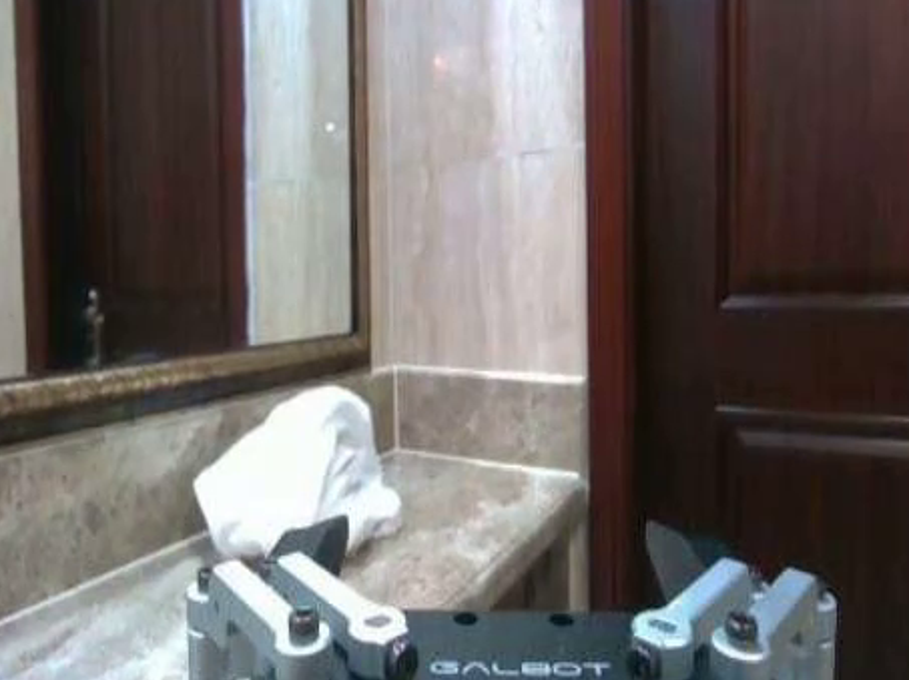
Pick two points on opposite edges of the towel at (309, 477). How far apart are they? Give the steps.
Real size ≈ 22.5 cm
Edge pixels: (203, 513), (378, 454)
Apparent size = √((378 - 203)² + (513 - 454)²) = 185 px
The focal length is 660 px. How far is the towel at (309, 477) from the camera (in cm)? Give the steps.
Distance from the camera = focal length · real size / apparent size = 660 · 22.5 / 185 = 80.3 cm
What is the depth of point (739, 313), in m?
1.08
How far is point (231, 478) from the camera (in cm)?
78.4
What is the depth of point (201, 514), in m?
0.84
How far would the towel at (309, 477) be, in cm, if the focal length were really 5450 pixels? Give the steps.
Distance from the camera = focal length · real size / apparent size = 5450 · 22.5 / 185 = 662.8 cm
